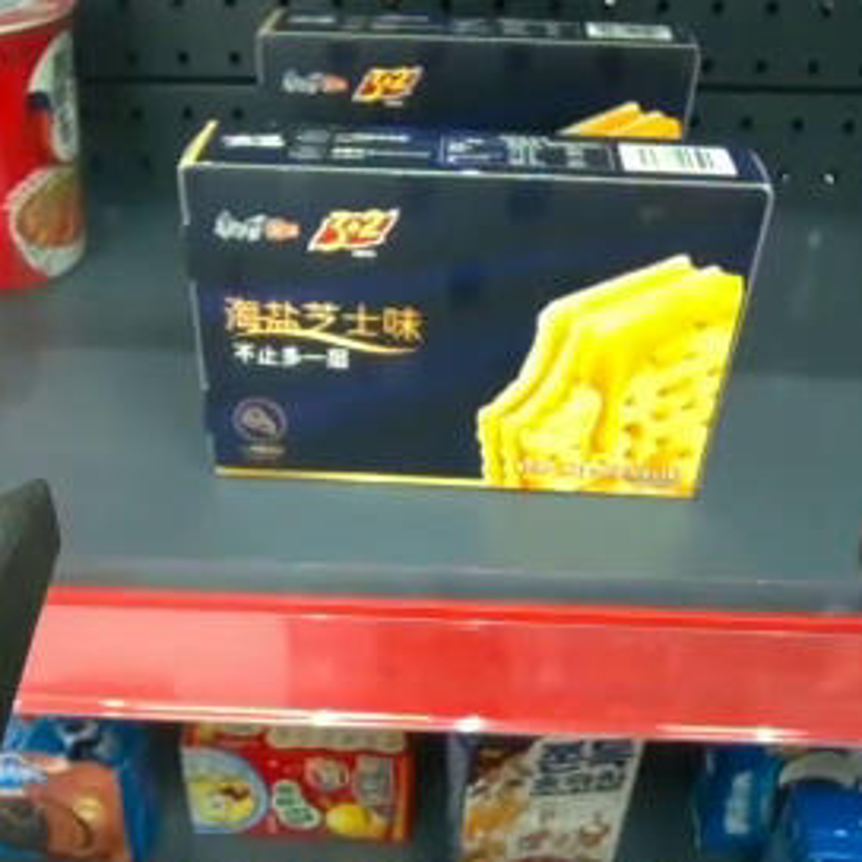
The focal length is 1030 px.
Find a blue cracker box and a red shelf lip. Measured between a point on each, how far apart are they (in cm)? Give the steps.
Blue cracker box: pixel (473, 286), depth ≈ 27.1 cm
Red shelf lip: pixel (191, 657), depth ≈ 28.2 cm
Offset in the image plane ≈ 12.4 cm
Depth offset = 28.2 - 27.1 = 1.1 cm
Distance = sqrt(offset in the image plane^2 + depth offset^2) = sqrt(12.4^2 + 1.1^2) = 12.4 cm
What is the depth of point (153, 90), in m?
0.465
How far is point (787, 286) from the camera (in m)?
0.415
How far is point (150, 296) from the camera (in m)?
0.407
